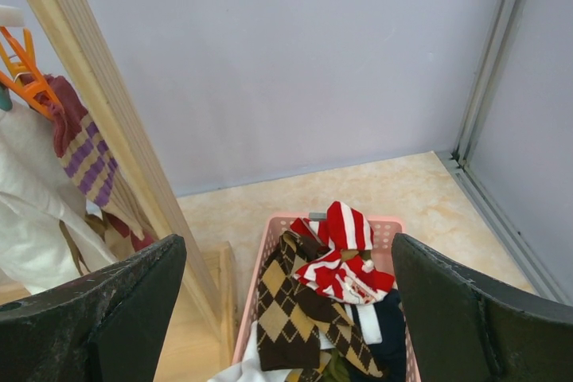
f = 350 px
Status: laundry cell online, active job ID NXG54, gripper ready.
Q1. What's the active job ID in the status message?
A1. The active job ID is NXG54.

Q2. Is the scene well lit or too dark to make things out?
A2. Well lit

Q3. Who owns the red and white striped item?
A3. Can't tell from the photo

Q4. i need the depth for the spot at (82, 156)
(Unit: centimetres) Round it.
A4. 30 centimetres

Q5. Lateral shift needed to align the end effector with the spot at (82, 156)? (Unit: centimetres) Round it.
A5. left 19 centimetres

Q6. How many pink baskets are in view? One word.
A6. One

